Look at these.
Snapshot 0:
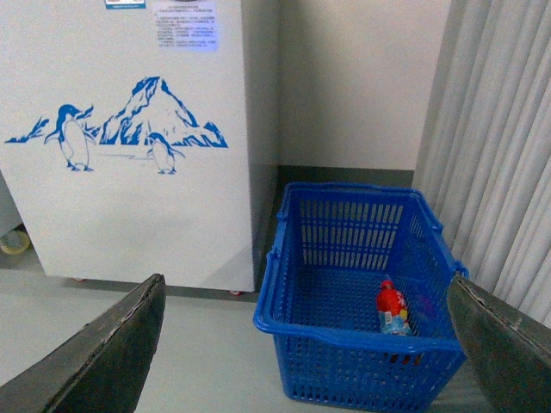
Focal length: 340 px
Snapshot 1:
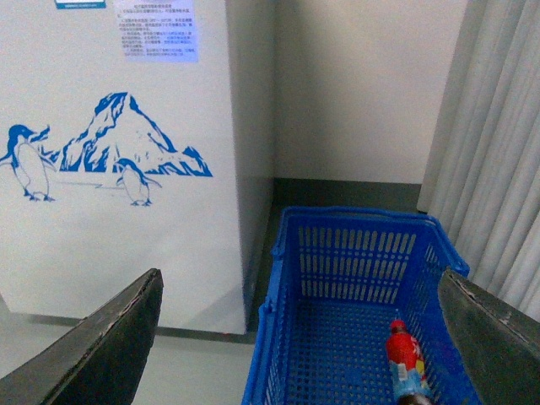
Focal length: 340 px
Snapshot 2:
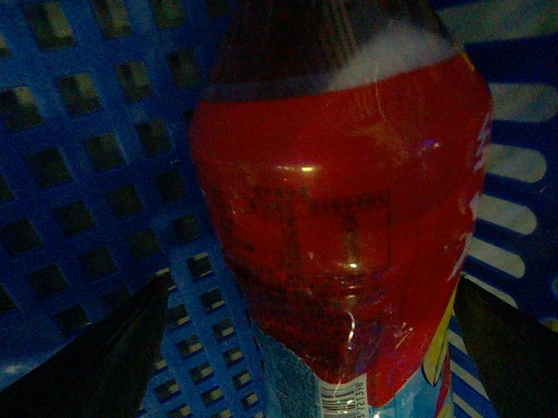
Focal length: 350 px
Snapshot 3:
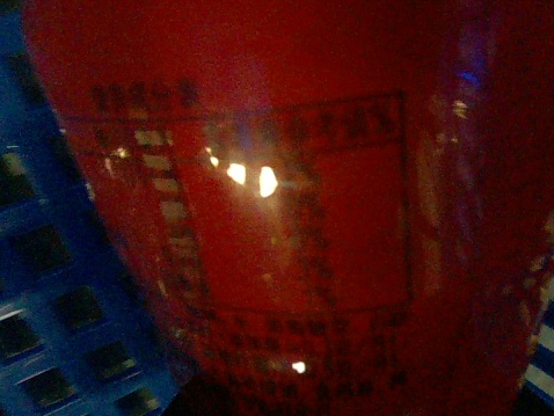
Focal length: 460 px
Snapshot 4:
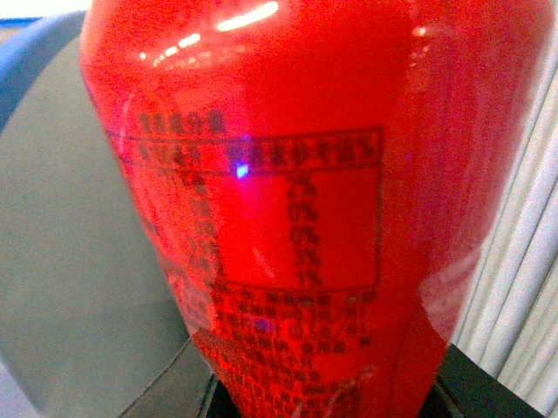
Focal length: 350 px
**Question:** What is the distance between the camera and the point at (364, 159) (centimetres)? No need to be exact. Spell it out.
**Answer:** five centimetres

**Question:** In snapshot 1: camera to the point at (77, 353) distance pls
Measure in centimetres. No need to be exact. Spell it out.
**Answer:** seven centimetres

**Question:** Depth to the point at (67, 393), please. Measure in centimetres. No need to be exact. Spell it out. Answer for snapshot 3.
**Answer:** eleven centimetres

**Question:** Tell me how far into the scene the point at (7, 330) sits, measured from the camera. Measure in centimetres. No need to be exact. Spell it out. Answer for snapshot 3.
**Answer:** ten centimetres

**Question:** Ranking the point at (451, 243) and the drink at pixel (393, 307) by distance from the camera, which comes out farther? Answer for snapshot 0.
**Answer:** the point at (451, 243)

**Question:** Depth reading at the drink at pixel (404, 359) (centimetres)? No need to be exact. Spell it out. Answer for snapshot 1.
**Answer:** sixty-two centimetres

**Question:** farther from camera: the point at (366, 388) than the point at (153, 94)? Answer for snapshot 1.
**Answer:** yes

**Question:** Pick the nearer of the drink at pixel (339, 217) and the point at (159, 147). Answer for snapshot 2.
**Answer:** the drink at pixel (339, 217)

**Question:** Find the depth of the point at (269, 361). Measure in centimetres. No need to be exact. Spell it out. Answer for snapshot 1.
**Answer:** forty-five centimetres

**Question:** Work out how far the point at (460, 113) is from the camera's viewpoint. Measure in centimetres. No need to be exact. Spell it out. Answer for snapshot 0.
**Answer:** eighty-four centimetres

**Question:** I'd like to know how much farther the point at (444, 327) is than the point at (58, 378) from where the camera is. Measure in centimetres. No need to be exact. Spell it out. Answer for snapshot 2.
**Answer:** three centimetres

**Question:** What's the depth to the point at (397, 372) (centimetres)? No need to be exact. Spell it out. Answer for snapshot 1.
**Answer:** sixty-one centimetres

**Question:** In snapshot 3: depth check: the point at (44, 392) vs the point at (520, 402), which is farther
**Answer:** the point at (44, 392)

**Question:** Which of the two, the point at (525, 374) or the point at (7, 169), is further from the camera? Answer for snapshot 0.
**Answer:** the point at (7, 169)

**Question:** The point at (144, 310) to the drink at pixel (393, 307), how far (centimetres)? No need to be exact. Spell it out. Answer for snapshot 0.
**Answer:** seventy-three centimetres

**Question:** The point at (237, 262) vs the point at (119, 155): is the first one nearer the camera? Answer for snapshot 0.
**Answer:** no

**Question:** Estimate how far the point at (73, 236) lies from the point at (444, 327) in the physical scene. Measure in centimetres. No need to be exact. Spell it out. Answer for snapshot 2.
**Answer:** ten centimetres

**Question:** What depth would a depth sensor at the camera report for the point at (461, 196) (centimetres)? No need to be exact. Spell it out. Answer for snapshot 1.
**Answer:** seventy-six centimetres

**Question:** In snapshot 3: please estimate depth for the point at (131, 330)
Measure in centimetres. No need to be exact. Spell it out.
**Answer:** eleven centimetres

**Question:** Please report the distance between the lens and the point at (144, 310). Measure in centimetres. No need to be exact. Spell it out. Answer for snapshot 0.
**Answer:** eight centimetres

